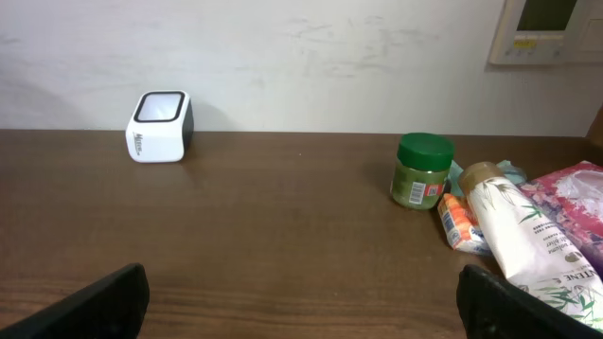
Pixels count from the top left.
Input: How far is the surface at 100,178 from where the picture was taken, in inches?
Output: It's roughly 18.4 inches from the lens.
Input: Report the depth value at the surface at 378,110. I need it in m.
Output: Around 0.605 meters.
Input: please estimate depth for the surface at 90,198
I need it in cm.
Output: Approximately 42.3 centimeters.
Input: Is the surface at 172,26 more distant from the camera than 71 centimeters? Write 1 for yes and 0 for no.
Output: 0
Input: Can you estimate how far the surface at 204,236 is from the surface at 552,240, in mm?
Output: About 355 millimeters.
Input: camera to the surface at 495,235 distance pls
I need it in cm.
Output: Close to 31.4 centimeters.
